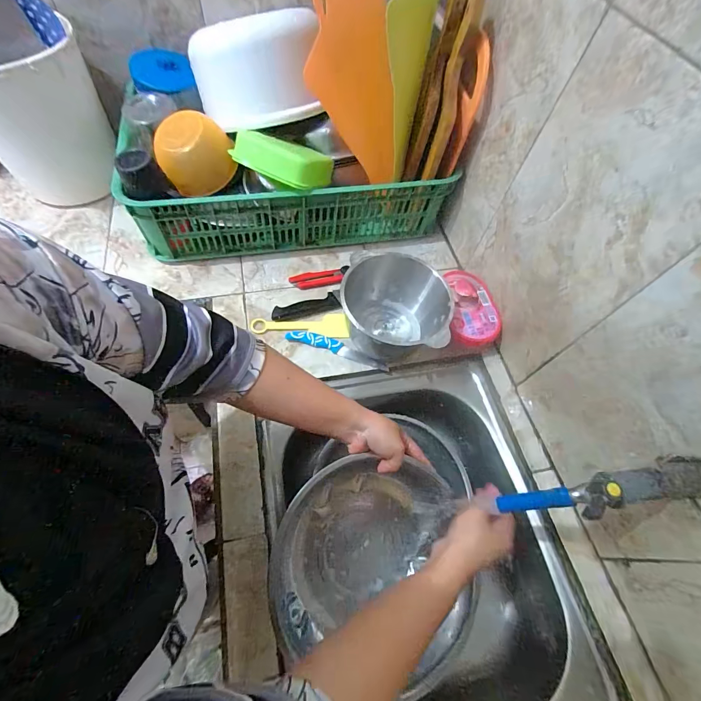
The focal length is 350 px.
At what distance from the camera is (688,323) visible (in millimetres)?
338

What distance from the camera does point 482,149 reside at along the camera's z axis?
604 millimetres

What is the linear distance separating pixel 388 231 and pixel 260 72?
0.357 meters

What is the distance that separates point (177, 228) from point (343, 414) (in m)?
0.436

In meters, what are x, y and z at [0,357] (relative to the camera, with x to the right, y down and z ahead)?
(-0.182, 0.004, 0.172)

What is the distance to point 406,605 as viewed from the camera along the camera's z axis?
1.086ft

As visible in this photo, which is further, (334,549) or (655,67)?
(334,549)

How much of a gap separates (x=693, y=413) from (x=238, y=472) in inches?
20.35

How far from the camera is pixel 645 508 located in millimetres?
402

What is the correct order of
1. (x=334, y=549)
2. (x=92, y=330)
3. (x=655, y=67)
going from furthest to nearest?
1. (x=334, y=549)
2. (x=655, y=67)
3. (x=92, y=330)

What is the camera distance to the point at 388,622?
32.0 centimetres

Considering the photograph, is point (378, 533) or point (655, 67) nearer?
point (655, 67)

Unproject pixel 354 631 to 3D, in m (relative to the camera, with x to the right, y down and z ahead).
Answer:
(0.002, 0.254, 0.316)

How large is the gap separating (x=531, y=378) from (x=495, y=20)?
535mm

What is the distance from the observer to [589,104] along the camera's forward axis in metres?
0.399

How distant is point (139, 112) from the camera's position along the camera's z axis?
57.7 centimetres

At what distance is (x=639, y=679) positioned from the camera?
0.427 metres

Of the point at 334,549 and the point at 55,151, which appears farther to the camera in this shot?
the point at 55,151

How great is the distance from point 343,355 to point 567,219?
0.364 m

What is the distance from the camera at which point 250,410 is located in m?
0.394

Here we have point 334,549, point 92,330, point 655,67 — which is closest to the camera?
point 92,330

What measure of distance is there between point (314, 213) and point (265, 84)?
242 millimetres

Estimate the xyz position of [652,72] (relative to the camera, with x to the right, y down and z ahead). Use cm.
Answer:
(27.9, -25.8, 33.6)
